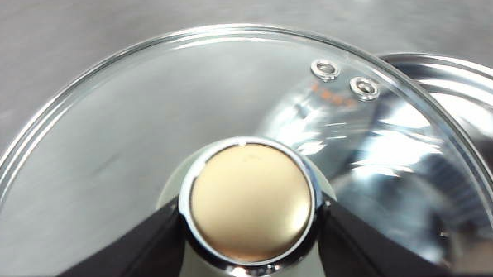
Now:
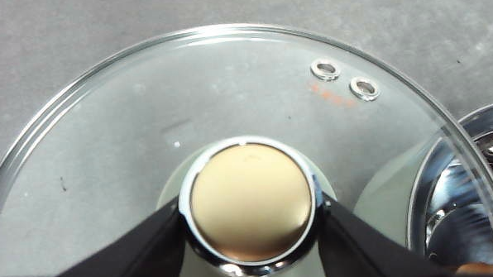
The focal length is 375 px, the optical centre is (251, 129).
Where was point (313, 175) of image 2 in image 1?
moved
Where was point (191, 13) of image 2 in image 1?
[64, 23]
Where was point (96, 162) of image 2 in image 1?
out of view
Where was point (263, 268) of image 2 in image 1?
moved
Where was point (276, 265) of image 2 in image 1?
moved
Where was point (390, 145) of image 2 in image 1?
hidden
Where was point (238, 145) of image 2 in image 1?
moved
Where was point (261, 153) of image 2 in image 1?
moved
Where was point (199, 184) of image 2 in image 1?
moved
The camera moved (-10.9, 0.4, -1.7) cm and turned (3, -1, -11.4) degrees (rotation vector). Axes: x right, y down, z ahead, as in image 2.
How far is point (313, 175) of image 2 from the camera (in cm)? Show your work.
Match in image 1: it moved, so can't triangulate
Estimated depth ≈ 11.4 cm
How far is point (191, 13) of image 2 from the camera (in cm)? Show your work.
Match in image 1: (64, 23)
Lens distortion: small
Without the rotation = (64, 23) rotated by (-3, 1, 11.4) degrees = (97, 11)
Parallax in x = 97 − 191 = -94 px
Pixels from centre = 97 − 251 = -154 px
Depth = (focal length × move right − pixels from centre × move ahead) / parallax = (375 × (-10.9) − (-154) × (-1.7)) / (-94) = (-4087.5 − 261.8) / (-94) = -4349.3 / (-94) = 46.3 cm
